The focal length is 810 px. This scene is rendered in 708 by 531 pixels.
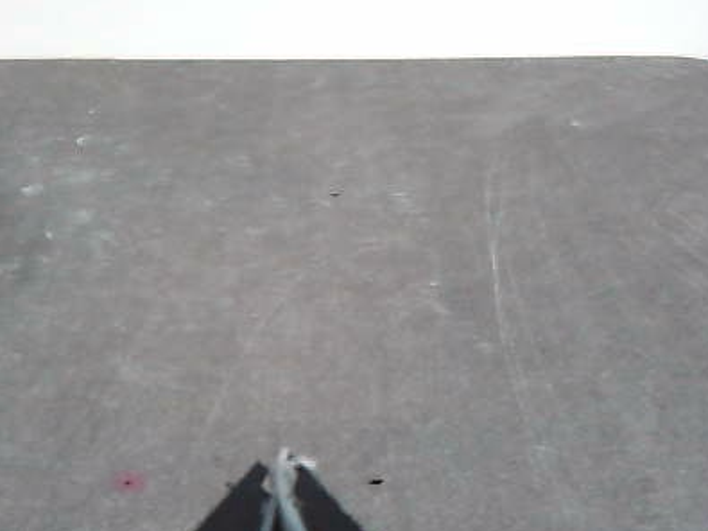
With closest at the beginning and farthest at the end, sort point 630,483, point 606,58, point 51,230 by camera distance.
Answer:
point 630,483
point 51,230
point 606,58

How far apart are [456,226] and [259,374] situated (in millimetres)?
176

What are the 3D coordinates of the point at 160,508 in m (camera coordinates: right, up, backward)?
(-0.068, -0.085, -0.274)

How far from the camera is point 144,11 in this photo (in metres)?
0.702

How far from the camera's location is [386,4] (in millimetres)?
719

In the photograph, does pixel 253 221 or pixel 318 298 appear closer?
pixel 318 298

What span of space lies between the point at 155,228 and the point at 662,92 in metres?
0.457

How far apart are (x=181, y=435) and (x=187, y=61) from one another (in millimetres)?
497

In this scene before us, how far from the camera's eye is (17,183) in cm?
49.1

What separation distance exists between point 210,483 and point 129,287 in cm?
14.3

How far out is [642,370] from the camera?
0.360 metres

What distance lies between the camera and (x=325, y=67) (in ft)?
2.393

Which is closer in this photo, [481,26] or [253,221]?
[253,221]

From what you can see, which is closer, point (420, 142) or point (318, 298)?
point (318, 298)

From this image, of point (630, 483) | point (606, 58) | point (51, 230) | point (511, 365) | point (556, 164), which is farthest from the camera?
point (606, 58)

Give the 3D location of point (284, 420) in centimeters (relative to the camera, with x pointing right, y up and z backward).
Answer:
(-2.8, -6.2, -31.8)

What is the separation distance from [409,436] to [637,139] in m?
0.373

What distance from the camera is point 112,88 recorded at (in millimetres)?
656

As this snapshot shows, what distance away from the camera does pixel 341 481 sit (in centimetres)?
29.1

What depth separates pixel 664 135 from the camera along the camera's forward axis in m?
0.609

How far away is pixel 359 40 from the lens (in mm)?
732

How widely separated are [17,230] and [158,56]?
1.076ft

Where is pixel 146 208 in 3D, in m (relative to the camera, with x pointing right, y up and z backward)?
(-0.123, 0.034, -0.472)
